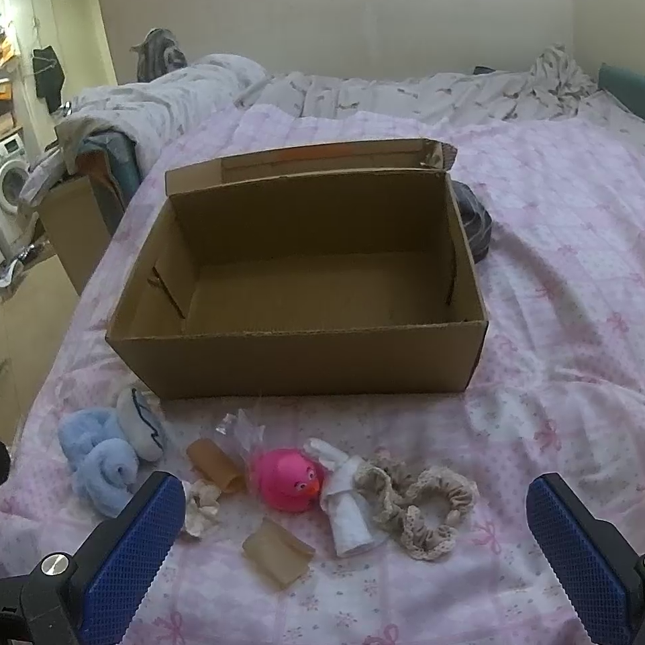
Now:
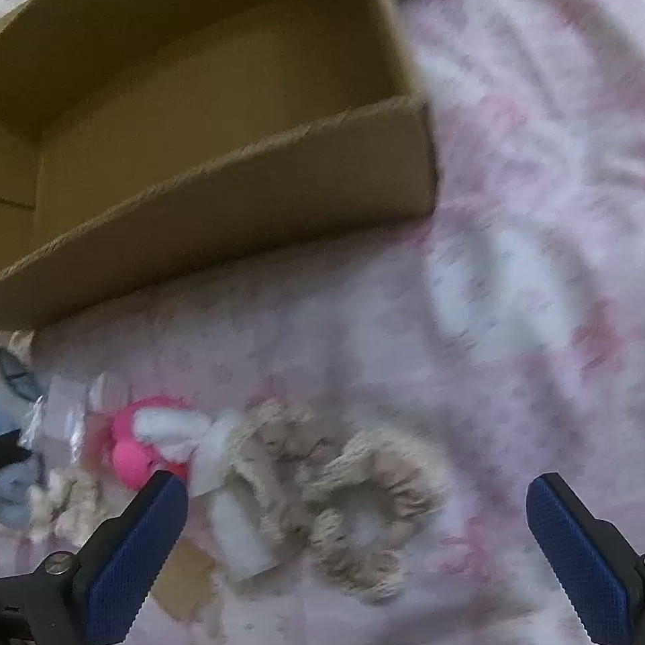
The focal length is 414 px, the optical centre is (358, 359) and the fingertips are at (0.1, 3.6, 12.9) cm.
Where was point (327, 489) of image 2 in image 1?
[417, 489]
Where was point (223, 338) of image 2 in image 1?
[352, 427]
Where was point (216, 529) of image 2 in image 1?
[339, 516]
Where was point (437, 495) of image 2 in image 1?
[473, 494]
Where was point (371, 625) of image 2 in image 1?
[434, 575]
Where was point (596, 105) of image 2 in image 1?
[554, 341]
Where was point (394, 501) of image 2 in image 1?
[450, 499]
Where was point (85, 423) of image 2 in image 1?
[252, 449]
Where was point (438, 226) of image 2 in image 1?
[468, 395]
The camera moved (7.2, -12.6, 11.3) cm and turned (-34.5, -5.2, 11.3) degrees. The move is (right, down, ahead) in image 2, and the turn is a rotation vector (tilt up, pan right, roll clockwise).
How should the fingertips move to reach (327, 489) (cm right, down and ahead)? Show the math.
In image 1: (417, 489)
Lens distortion: small
Without the rotation = (417, 489) rotated by (34.5, 5.2, -11.3) degrees = (457, 215)
Shift in y = 215 − 489 = -274 px
Pixels from centre = 215 − 359 = -144 px
Depth = (focal length × move down − pixels from centre × move ahead) / shift = (414 × (-12.6) − (-144) × 11.3) / (-274) = (-5216.4 − (-1627.2)) / (-274) = -3589.2 / (-274) = 13.1 cm
Right of the camera ≈ -1.0 cm
Down from the camera ≈ 4.3 cm
From the fingertips = (right, down, depth) − fingertips = (-1.0, 4.3, 13.1) − (0.1, 3.6, 12.9) = (-1.1, 0.7, 0.2) cm
Would the fingertips close on that exact spot? yes
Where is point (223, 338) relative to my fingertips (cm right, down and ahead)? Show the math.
In image 1: (352, 427)
Lens distortion: small
Without the rotation = (352, 427) rotated by (34.5, 5.2, -11.3) degrees = (380, 162)
Shift in y = 162 − 338 = -176 px
Pixels from centre = 162 − 359 = -197 px
Depth = (focal length × move down − pixels from centre × move ahead) / shift = (414 × (-12.6) − (-197) × 11.3) / (-176) = (-5216.4 − (-2226.1)) / (-176) = -2990.3 / (-176) = 17.0 cm
Right of the camera ≈ -5.7 cm
Down from the camera ≈ -0.9 cm
From the fingertips = (right, down, depth) − fingertips = (-5.7, -0.9, 17.0) − (0.1, 3.6, 12.9) = (-5.8, -4.5, 4.1) cm
Would the fingertips close on that exact spot? no
